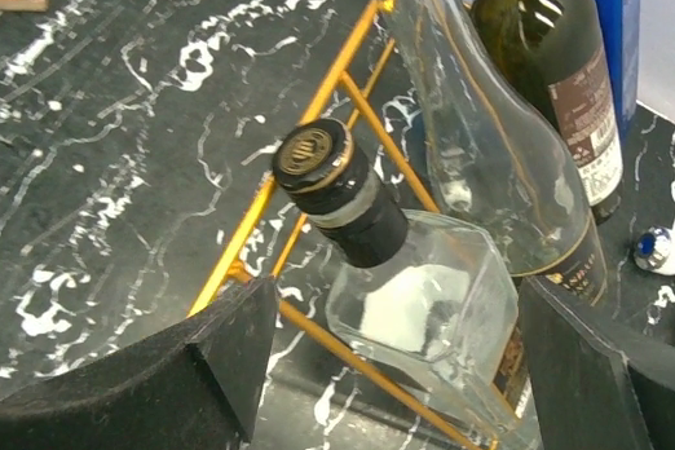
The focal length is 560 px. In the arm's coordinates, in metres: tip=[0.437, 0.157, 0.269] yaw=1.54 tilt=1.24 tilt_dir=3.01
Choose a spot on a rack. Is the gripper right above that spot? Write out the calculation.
Rack: pixel (230, 269)
Going straight down, the gripper lands at: (291, 369)
Gap right in the picture: about -0.043 m
Gap up in the picture: about 0.014 m
Picture right, in the arm's axes = (cos(yaw), sin(yaw)) = (cos(1.54), sin(1.54)) = (0.031, 1.000)
Picture up, in the arm's axes = (-sin(yaw), cos(yaw)) = (-1.000, 0.031)
Move = gap right * picture right + gap up * picture up = -0.043 * (0.031, 1.000) + 0.014 * (-1.000, 0.031) = (-0.015, -0.043) m
New position = tip + move = (0.437, 0.157) + (-0.015, -0.043) = (0.422, 0.114) m
Distance to move = sqrt((-0.015)^2 + (-0.043)^2) = 0.046 m
Lined up (within 0.02 m)? 0.046 >= 0.02, so no
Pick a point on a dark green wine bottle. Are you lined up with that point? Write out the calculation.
Dark green wine bottle: pixel (534, 8)
Going straight down, the gripper lands at: (291, 369)
Gap right in the picture: about 0.099 m
Gap up in the picture: about 0.175 m
Picture right, in the arm's axes = (cos(yaw), sin(yaw)) = (cos(1.54), sin(1.54)) = (0.031, 1.000)
Picture up, in the arm's axes = (-sin(yaw), cos(yaw)) = (-1.000, 0.031)
Move = gap right * picture right + gap up * picture up = 0.099 * (0.031, 1.000) + 0.175 * (-1.000, 0.031) = (-0.172, 0.104) m
New position = tip + move = (0.437, 0.157) + (-0.172, 0.104) = (0.265, 0.261) m
Distance to move = sqrt((-0.172)^2 + 0.104^2) = 0.201 m
Lined up (within 0.02 m)? 0.201 >= 0.02, so no
